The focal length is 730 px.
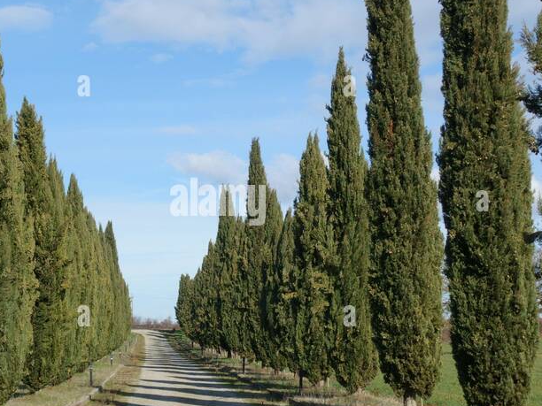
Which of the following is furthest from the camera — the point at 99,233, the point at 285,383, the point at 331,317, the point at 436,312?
the point at 99,233

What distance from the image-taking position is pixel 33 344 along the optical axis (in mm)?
24124

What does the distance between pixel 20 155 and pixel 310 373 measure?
13125mm

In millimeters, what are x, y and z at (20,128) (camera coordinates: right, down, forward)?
(-8954, -2656, 25869)

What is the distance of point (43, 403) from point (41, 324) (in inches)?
135

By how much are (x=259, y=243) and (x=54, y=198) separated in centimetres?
1906

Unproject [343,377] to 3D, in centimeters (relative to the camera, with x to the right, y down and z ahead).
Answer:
(239, 583, 2444)

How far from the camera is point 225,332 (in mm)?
53018

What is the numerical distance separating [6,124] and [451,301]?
13.6 m

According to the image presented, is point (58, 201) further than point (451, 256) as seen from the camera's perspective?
Yes

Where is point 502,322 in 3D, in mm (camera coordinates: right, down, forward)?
(4434, 2314, 14373)

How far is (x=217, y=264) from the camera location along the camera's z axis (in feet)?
182

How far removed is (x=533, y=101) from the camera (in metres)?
11.2

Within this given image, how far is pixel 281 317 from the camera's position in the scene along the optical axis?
110 feet

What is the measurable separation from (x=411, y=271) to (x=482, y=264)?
4.26 meters

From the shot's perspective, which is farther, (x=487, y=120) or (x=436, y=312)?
(x=436, y=312)

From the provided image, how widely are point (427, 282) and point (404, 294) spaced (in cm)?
69

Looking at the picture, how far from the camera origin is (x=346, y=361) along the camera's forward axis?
24.2 metres

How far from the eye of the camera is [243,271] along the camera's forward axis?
4682 centimetres

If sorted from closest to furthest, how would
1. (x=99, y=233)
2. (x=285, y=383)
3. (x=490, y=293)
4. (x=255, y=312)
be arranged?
(x=490, y=293), (x=285, y=383), (x=255, y=312), (x=99, y=233)

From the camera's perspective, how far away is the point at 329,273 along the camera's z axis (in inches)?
1032

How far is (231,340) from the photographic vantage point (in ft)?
167

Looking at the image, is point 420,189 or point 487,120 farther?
point 420,189
